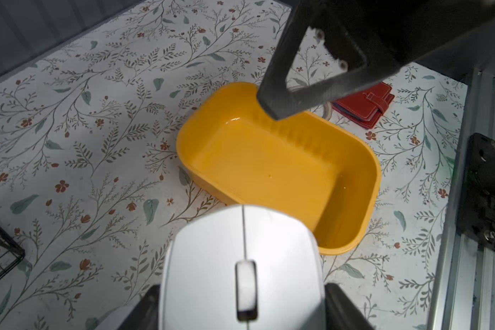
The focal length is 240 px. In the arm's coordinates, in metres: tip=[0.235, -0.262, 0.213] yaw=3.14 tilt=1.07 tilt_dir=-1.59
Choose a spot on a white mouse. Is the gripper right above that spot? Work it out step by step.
White mouse: pixel (242, 299)
Going straight down, the gripper lands at: (241, 295)
Error right in the image ≈ 0.000 m
Error up in the image ≈ -0.004 m
Image right, in the arm's axes = (cos(yaw), sin(yaw)) = (cos(3.14), sin(3.14)) = (-1.000, 0.002)
Image up, in the arm's axes = (-sin(yaw), cos(yaw)) = (-0.002, -1.000)
Move = error right × image right + error up × image up = 0.000 × (-1.000, 0.002) + (-0.004) × (-0.002, -1.000) = (0.000, 0.004) m
Goal = tip + move = (0.235, -0.262) + (0.000, 0.004) = (0.235, -0.258) m
Distance to move = √(0.000² + 0.004²) = 0.004 m
Lined up (within 0.02 m)? 0.004 < 0.02, so yes
